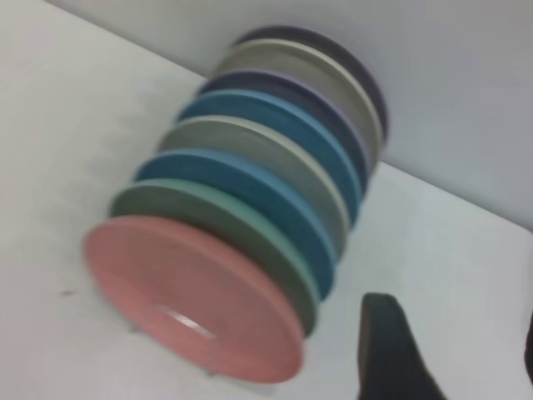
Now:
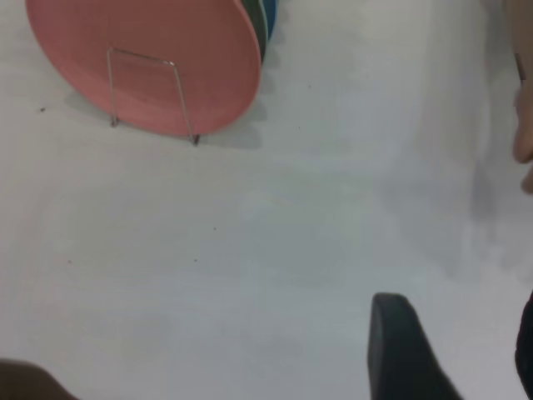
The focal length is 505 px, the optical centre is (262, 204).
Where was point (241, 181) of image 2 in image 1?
out of view
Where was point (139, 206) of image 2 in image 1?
out of view
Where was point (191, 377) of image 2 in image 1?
out of view
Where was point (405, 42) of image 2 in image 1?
[437, 302]
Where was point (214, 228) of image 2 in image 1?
out of view
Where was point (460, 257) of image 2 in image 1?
out of view
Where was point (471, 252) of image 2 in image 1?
out of view
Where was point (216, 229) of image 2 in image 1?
out of view
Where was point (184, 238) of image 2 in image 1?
out of view
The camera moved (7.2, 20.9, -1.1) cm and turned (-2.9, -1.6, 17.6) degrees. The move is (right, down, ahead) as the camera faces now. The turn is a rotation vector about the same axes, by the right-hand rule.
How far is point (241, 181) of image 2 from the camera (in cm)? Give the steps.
Match in image 1: out of view, so can't triangulate
Depth by eye ≈ 49.6 cm
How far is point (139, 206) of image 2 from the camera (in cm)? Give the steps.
Match in image 1: out of view, so can't triangulate
Depth by eye ≈ 47.2 cm
